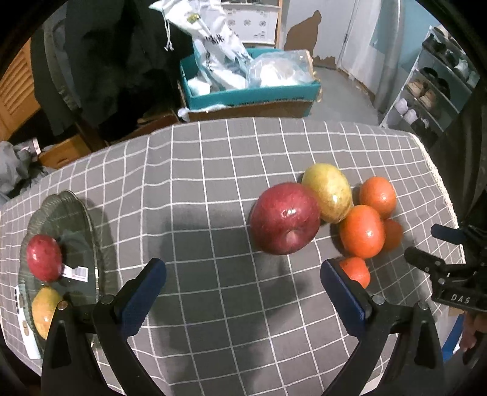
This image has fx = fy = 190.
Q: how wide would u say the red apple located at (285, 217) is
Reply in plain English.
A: Somewhere near 7.0 centimetres.
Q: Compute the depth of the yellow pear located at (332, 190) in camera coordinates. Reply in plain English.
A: I'd say 17.9 centimetres.
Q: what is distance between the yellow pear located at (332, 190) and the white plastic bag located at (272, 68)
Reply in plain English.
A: approx 40.4 centimetres
